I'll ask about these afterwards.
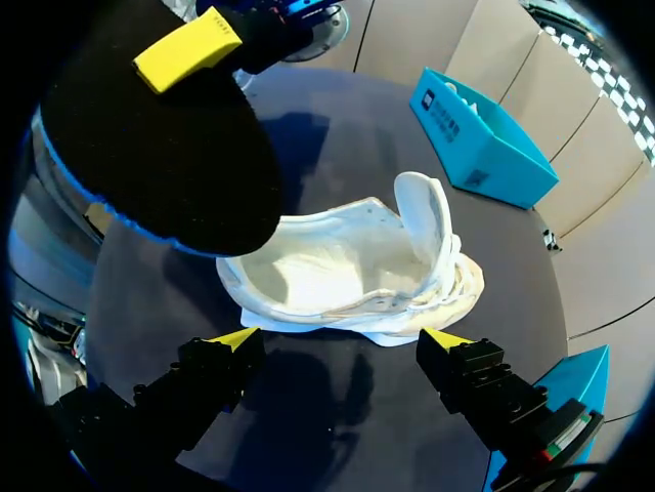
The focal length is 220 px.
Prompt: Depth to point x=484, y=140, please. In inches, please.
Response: 10.6 in

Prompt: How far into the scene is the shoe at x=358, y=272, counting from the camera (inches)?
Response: 8.6 in

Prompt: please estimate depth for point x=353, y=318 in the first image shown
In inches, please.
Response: 5.8 in

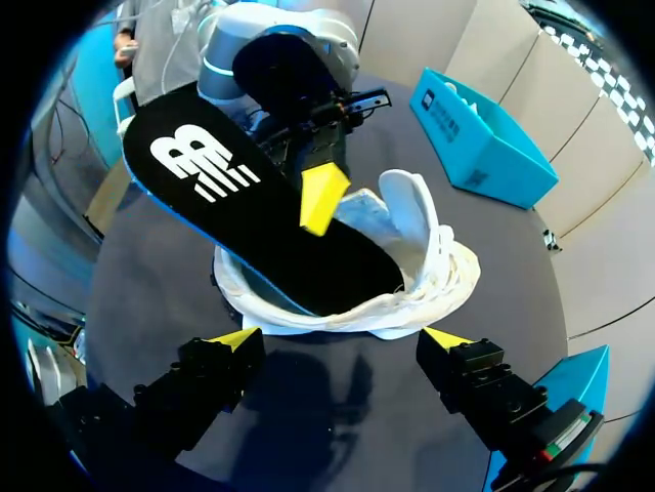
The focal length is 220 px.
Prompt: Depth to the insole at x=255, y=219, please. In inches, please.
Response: 3.8 in

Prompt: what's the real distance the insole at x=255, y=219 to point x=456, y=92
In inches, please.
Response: 27.8 in

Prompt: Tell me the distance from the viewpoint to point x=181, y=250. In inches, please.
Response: 8.9 in

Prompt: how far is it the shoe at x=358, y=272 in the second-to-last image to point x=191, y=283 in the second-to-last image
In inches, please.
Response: 7.9 in

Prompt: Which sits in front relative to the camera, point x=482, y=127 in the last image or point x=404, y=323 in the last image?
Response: point x=404, y=323 in the last image

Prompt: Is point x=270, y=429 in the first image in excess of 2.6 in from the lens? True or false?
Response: true

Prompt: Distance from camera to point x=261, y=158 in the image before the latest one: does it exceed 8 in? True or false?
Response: false

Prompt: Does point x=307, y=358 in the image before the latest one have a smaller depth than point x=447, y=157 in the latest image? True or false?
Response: true

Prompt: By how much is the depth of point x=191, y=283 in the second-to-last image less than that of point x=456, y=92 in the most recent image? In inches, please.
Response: 9.5 in

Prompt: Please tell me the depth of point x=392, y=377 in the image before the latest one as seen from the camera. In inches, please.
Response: 8.2 in

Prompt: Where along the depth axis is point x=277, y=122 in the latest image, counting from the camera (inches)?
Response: 6.0 in

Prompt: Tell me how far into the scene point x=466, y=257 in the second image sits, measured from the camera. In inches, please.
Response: 8.5 in

